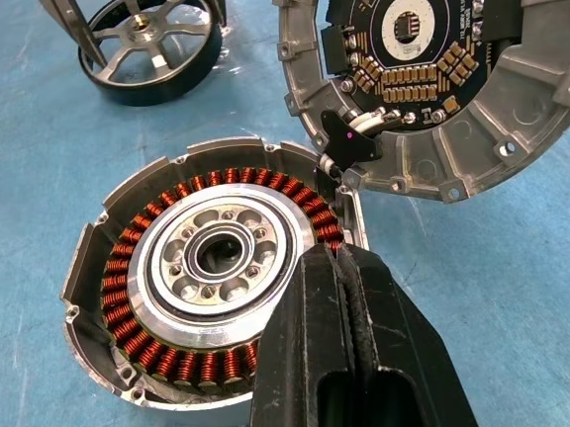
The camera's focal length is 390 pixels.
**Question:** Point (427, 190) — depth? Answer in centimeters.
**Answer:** Depth: 10.2 centimeters.

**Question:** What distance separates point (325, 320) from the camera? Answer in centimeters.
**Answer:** Roughly 6.5 centimeters from the viewpoint.

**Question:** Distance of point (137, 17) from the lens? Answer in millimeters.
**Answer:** Depth: 237 millimeters.

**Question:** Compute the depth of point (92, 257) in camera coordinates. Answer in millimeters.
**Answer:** Roughly 128 millimeters.

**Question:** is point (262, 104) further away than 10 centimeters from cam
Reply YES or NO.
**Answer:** YES

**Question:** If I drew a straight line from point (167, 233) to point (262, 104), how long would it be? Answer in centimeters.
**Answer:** Best guess: 10.5 centimeters.

